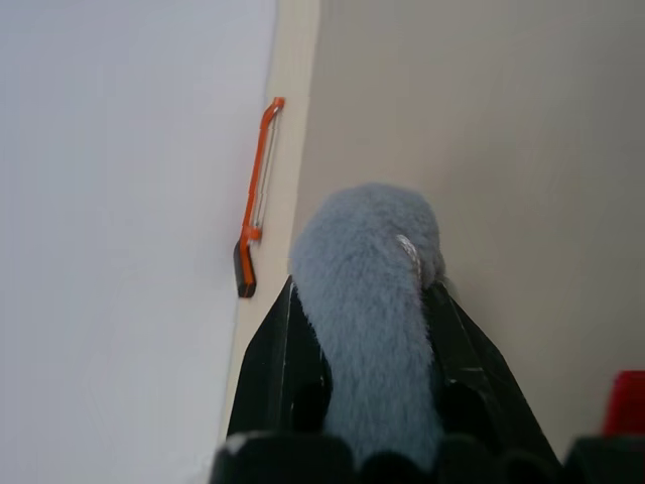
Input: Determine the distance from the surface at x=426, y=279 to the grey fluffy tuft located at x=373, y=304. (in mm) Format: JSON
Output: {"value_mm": 17}
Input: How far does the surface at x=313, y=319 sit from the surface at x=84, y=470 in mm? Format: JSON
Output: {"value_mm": 646}
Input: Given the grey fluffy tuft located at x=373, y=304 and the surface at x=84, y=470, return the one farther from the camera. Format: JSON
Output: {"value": "surface at x=84, y=470"}
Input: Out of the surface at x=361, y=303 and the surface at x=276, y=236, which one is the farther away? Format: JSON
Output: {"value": "surface at x=276, y=236"}
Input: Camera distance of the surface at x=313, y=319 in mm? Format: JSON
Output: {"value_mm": 66}
